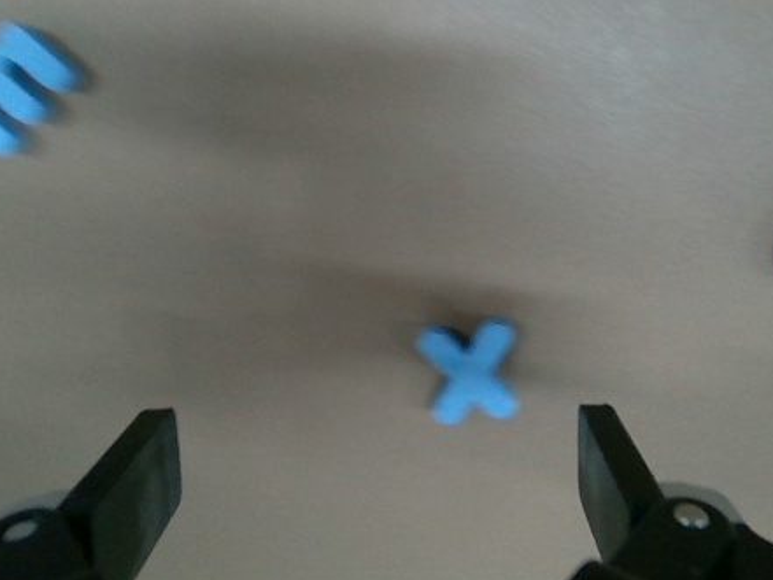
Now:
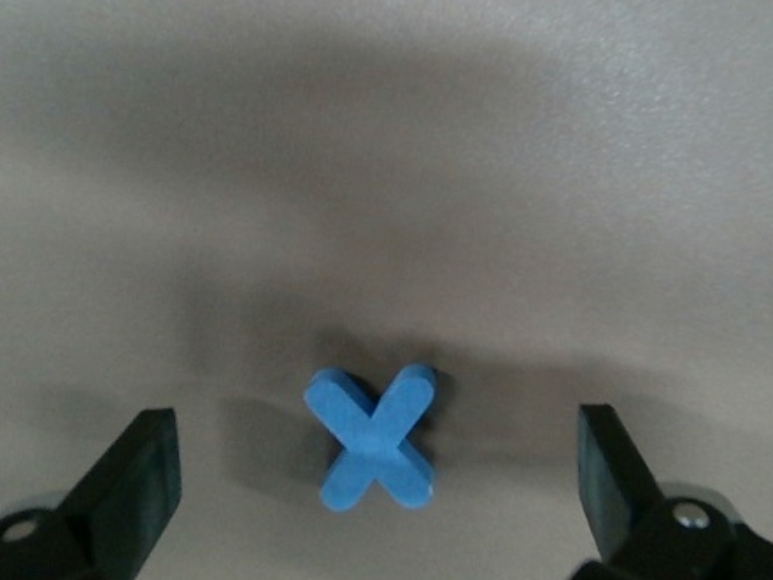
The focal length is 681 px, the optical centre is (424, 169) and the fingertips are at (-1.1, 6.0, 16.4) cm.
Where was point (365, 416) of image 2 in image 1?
[459, 355]
